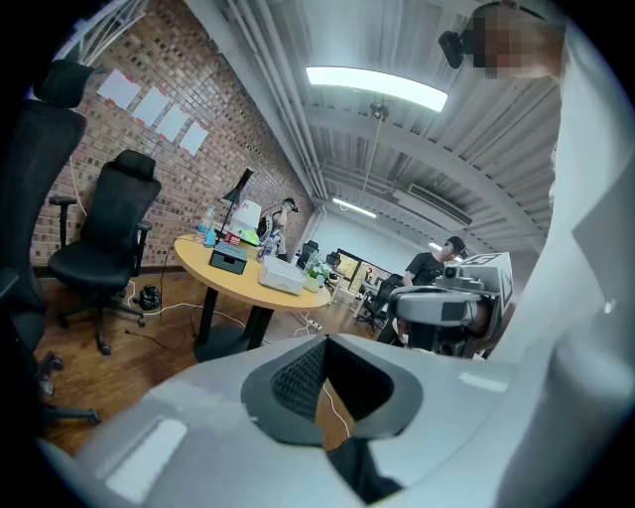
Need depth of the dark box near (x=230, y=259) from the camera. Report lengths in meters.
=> Looks like 0.576 m.
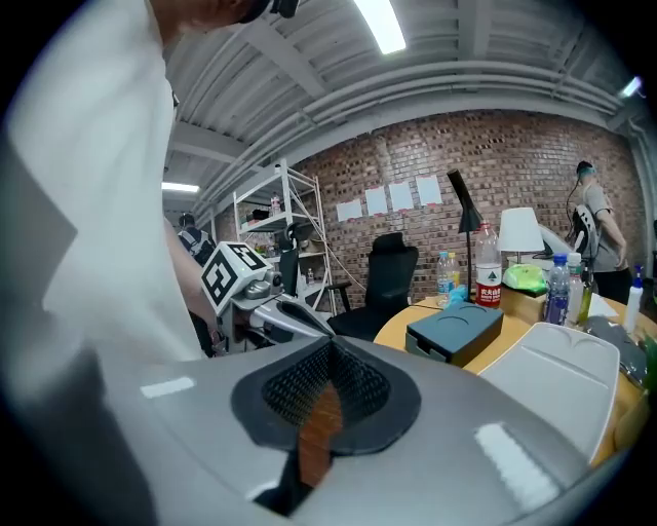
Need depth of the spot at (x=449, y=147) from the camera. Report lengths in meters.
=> Looks like 1.101 m.
